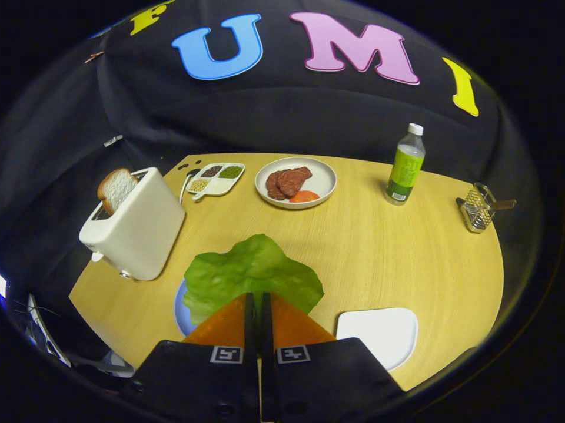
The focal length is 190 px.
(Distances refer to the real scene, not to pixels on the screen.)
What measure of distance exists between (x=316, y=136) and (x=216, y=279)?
594 millimetres

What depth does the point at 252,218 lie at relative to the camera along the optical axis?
424mm

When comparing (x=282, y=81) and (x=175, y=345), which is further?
(x=282, y=81)

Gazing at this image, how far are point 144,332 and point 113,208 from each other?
0.28 meters

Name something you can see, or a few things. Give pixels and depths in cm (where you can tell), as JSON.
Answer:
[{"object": "wire holder", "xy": [475, 208]}, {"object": "wooden table", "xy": [379, 252], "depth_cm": 32.3}, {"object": "blue plate", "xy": [182, 315], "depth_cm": 21.7}, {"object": "green lettuce leaf", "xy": [249, 276], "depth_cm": 14.7}, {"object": "white toaster", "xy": [134, 226], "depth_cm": 26.4}, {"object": "white tray", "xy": [379, 334], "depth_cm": 20.4}]

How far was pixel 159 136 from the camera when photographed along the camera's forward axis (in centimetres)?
69.7

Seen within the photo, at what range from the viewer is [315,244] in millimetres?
355

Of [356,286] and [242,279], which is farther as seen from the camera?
[356,286]

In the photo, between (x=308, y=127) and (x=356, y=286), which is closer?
(x=356, y=286)

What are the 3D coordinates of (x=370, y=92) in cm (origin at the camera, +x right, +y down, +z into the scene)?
(27.5, -40.5, 42.0)

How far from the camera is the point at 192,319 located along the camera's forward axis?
0.13 metres

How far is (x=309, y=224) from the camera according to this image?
0.40 meters

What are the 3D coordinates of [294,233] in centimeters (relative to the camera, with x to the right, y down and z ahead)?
(2.4, 5.0, 38.0)

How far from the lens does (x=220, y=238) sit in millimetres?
386

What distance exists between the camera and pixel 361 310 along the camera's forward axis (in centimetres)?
24.4

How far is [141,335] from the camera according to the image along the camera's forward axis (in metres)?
0.21

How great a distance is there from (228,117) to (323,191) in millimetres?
458

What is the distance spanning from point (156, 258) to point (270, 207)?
283 millimetres
